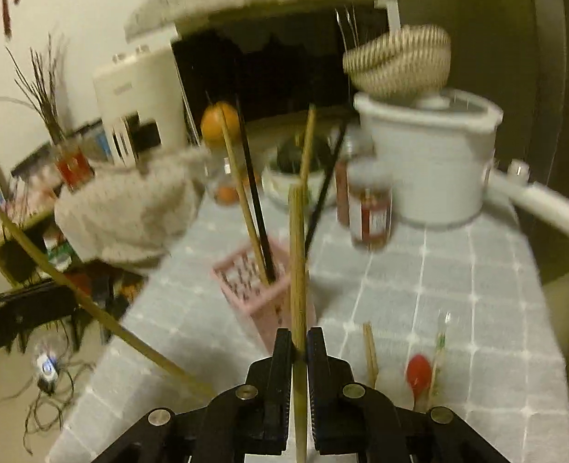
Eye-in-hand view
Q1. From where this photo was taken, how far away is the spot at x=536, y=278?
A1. 26.8 cm.

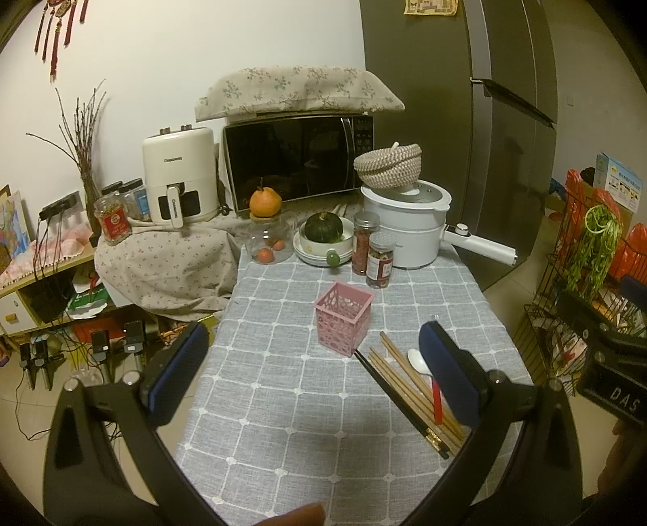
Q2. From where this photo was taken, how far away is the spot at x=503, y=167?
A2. 55.2 cm.

